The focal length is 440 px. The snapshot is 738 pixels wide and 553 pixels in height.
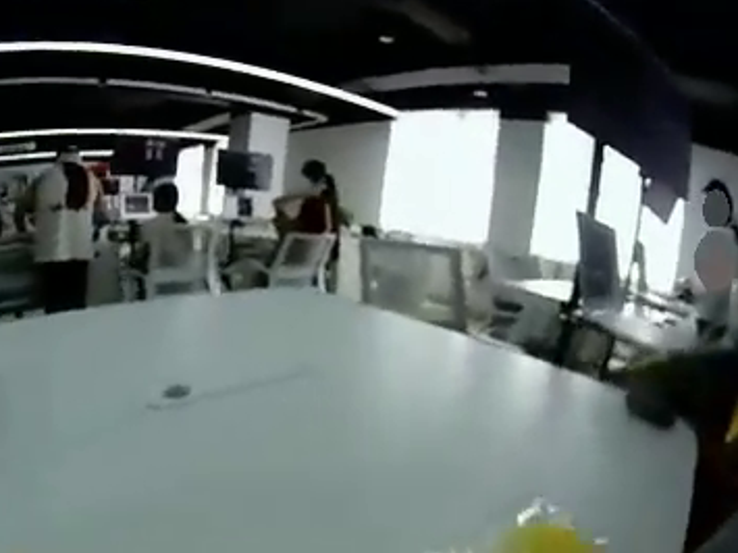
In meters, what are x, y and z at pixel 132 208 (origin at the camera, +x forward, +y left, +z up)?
(3.013, 1.776, 0.597)

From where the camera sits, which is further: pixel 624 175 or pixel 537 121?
pixel 537 121

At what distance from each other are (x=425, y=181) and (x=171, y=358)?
5.246 metres

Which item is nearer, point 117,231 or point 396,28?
point 117,231

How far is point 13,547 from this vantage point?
0.662 ft

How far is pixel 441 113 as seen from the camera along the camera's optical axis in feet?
17.866

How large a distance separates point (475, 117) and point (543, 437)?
206.49 inches

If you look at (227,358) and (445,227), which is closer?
(227,358)

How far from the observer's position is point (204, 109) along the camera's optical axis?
654.1cm

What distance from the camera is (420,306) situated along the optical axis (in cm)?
162.2

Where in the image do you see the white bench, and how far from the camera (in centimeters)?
(61, 495), 27.9 centimeters

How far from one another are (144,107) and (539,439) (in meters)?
7.210

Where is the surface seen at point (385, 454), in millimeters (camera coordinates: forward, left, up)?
(442, -20, -188)

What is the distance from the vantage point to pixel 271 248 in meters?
3.389

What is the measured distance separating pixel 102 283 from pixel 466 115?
4486 mm

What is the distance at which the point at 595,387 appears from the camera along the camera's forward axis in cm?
75.5

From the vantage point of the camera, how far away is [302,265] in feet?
10.766

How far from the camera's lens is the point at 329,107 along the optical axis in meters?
6.165
